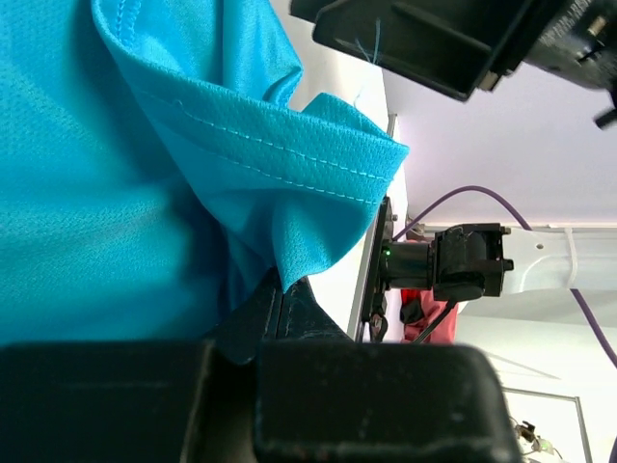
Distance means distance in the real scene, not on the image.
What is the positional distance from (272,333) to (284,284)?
0.03 metres

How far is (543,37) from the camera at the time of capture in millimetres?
201

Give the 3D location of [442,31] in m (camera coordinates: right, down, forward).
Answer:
(0.070, -0.101, 0.179)

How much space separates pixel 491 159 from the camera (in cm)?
66.5

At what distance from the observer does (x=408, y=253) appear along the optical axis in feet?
1.59

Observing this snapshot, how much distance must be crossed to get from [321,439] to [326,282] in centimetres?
30.6

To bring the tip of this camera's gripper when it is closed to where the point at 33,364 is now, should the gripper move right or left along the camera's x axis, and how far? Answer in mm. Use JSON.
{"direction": "left", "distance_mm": 17}

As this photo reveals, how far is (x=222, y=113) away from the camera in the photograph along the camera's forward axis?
4.46 inches

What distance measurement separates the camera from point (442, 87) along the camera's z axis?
19.6 centimetres

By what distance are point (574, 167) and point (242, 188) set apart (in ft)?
2.39

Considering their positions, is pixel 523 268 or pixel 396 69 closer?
pixel 396 69

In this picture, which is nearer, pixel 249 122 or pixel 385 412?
pixel 385 412

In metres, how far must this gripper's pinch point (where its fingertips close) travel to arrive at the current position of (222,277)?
0.04

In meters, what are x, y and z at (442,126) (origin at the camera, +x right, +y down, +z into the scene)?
(0.243, -0.187, 0.632)

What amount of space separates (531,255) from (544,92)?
0.988ft

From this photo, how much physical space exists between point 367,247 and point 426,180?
0.34 m

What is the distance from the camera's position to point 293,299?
0.10 meters

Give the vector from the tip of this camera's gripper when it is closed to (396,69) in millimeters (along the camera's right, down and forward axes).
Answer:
(55, -103, 41)

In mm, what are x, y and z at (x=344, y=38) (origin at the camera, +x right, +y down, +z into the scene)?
(21, -95, 176)

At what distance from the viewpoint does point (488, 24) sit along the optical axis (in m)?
0.18

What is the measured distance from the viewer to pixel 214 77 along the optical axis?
0.17 meters

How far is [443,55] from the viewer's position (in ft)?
0.61

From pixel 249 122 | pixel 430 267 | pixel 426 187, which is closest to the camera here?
pixel 249 122

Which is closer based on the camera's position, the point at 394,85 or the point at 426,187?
the point at 394,85

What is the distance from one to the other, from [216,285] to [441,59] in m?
0.16

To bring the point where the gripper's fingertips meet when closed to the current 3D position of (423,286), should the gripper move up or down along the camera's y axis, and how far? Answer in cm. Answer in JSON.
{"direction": "down", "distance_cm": 5.1}

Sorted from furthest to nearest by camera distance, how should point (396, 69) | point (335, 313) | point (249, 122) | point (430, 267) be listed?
point (430, 267) > point (335, 313) > point (396, 69) > point (249, 122)
